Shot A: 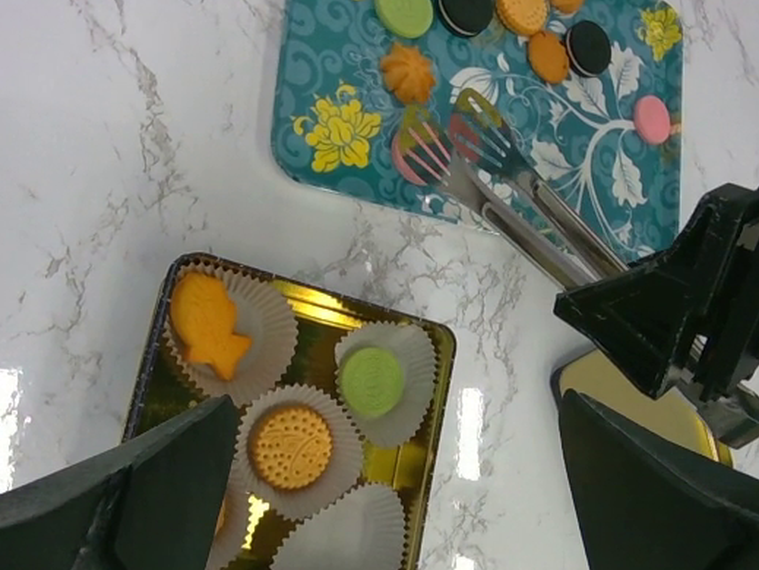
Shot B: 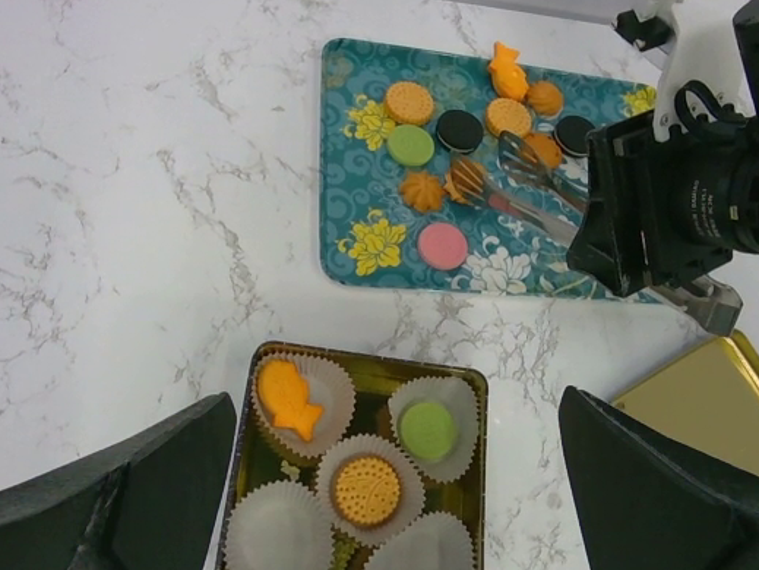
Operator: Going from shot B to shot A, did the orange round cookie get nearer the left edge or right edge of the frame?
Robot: left edge
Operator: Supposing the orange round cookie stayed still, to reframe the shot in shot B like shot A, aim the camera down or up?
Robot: up
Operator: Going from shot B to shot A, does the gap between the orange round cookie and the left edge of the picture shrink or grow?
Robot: shrink
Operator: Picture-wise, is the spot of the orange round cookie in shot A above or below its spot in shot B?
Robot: below
